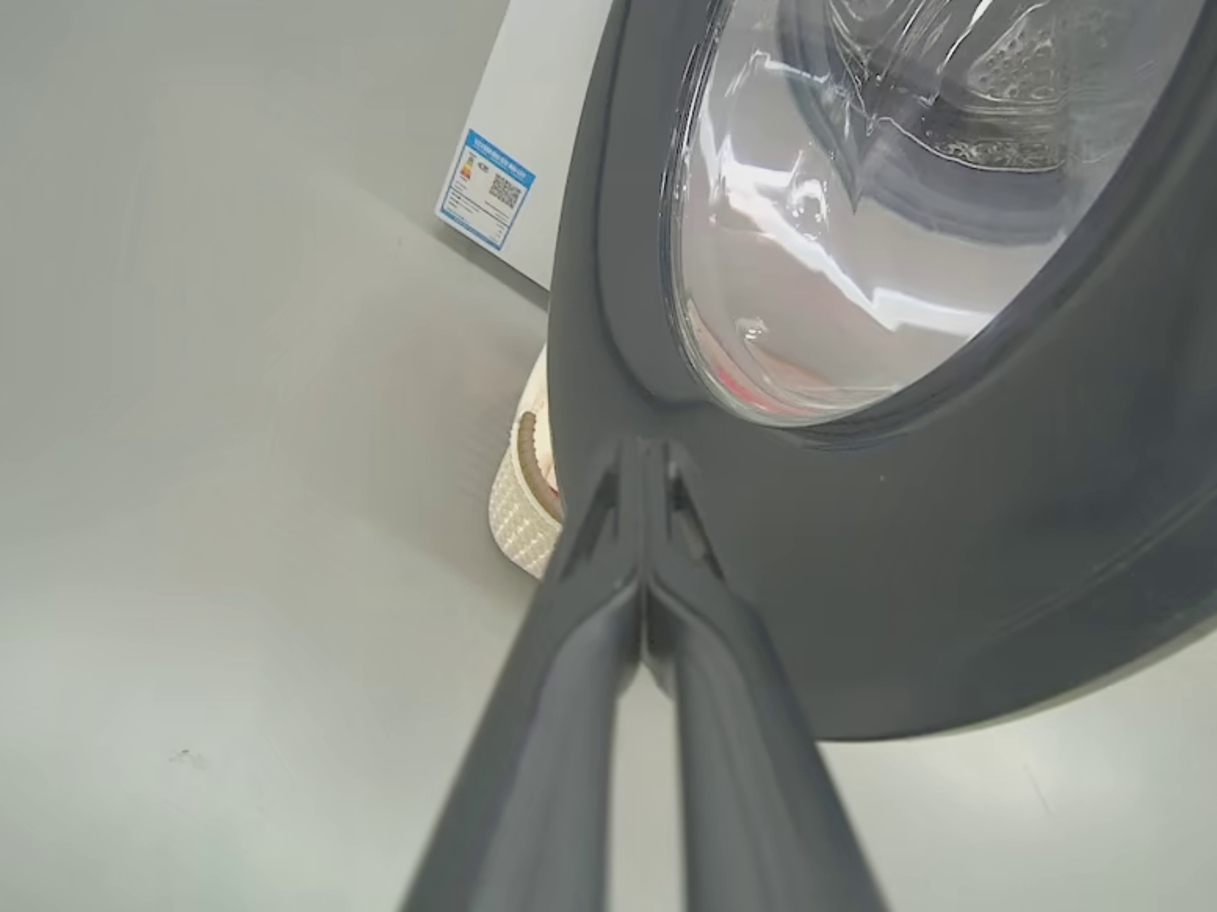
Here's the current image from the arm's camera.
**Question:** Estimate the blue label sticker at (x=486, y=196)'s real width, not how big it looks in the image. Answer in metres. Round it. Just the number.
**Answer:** 0.06

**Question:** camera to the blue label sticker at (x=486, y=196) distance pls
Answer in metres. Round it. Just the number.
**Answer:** 0.61

